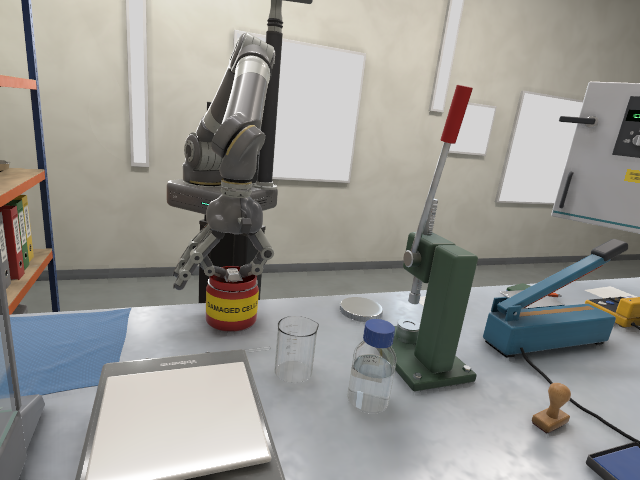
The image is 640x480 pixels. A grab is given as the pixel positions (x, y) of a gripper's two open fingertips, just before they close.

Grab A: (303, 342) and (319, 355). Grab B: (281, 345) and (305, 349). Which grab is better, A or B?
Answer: A

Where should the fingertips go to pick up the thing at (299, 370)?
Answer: [[273, 348], [319, 350]]

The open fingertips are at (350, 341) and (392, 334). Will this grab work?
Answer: Yes

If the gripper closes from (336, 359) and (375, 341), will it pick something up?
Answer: No

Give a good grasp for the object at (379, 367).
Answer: [[355, 341], [398, 350]]

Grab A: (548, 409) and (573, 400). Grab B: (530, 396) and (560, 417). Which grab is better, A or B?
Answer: A

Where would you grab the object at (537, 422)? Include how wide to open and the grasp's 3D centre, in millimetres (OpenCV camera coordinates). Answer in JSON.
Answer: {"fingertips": [[542, 391], [573, 411]], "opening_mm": 52, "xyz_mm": [388, 263, 652]}

